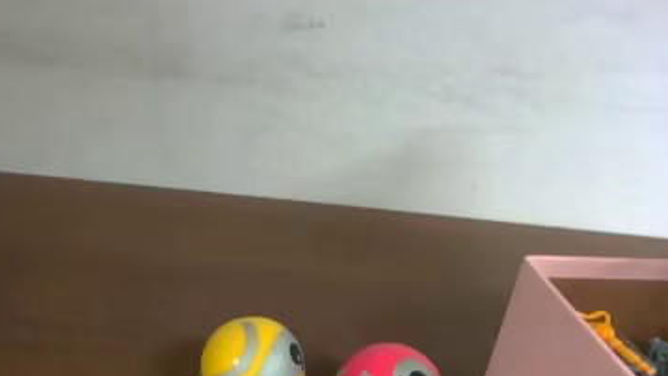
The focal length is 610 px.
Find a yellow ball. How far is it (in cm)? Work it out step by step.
Location: (253, 358)
Endpoints: (201, 369), (304, 369)
Size in pixels = 304 - 201 = 103 px
Real size ≈ 5.6 cm
Distance from the camera = focal length · real size / size in pixels = 610 · 5.6 / 103 = 33.2 cm
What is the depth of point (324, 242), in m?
0.557
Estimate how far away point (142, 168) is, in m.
0.645
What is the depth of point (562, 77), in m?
0.548
